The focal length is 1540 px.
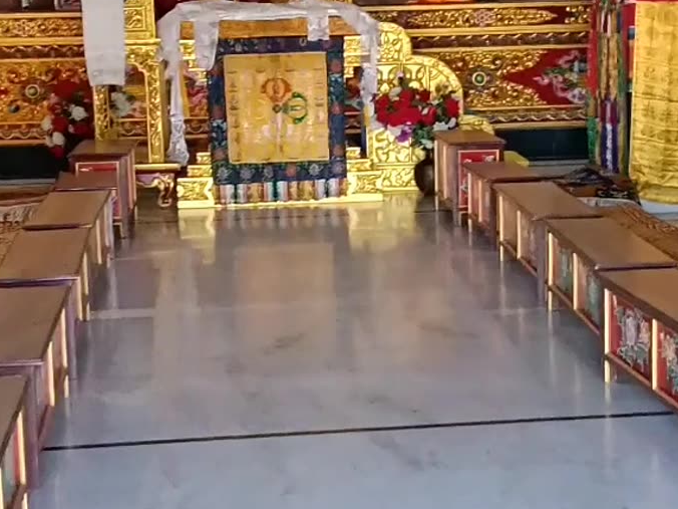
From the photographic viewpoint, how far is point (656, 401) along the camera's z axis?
443cm

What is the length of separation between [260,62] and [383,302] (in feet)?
9.96

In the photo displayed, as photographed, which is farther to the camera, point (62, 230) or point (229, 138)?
point (229, 138)

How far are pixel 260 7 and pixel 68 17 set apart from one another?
1.81 m

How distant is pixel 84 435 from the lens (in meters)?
4.30

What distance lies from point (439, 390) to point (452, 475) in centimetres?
83

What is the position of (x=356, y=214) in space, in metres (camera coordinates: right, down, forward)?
(0.09, -0.21, 8.09)

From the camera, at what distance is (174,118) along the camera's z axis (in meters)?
8.69

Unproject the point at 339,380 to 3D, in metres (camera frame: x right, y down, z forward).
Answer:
(0.00, 0.39, 4.78)

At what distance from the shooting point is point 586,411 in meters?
4.36

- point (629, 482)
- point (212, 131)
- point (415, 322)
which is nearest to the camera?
point (629, 482)

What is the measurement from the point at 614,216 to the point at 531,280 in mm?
1311

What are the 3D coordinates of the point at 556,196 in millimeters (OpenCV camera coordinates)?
(891, -239, 6270)

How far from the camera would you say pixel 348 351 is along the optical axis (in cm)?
515

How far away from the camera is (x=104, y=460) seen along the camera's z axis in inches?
160

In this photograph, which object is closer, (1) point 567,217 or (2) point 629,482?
(2) point 629,482

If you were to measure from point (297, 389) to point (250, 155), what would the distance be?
13.1 feet

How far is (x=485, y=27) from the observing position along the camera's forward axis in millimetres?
10040

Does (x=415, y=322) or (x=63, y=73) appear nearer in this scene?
(x=415, y=322)

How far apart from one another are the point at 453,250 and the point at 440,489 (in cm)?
330

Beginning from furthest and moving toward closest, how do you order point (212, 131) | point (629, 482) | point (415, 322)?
1. point (212, 131)
2. point (415, 322)
3. point (629, 482)

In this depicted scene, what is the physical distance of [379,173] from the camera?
8.66 m

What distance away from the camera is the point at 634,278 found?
4582 millimetres
